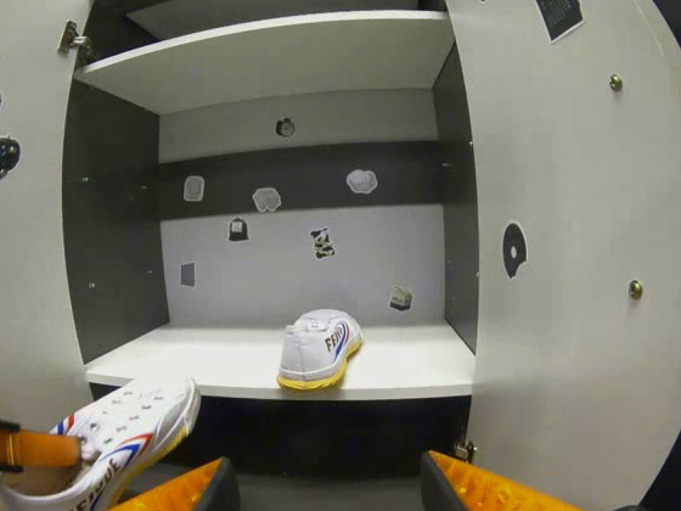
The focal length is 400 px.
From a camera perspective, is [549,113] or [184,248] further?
[184,248]

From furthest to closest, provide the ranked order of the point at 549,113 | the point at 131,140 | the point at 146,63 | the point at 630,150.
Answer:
the point at 131,140, the point at 146,63, the point at 549,113, the point at 630,150

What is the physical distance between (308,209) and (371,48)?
314 mm

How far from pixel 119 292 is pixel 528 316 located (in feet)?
1.773

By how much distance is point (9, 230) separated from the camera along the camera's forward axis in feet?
0.952

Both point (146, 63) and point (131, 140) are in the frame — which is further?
point (131, 140)

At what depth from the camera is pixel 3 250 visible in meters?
0.281

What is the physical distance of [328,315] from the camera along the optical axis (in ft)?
1.775

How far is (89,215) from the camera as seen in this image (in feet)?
1.469

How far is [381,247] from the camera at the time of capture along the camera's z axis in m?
0.641

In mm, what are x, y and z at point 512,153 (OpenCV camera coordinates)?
(125, -85, 255)

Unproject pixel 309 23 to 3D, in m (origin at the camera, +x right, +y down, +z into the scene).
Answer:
(-0.031, -0.302, 0.370)

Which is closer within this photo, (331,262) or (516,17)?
(516,17)

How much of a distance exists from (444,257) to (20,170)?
0.624 metres

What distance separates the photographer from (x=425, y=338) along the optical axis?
1.742 ft

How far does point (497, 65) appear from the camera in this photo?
24.6cm

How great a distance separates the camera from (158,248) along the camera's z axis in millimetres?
641

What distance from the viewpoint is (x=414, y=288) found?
0.645 m

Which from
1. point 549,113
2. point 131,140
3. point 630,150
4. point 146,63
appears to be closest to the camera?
point 630,150

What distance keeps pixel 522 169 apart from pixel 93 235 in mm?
512

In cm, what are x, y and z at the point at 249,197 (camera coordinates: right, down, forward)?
(-15.4, -11.3, 64.4)

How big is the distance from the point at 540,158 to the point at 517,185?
0.043 metres

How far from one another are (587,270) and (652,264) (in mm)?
52
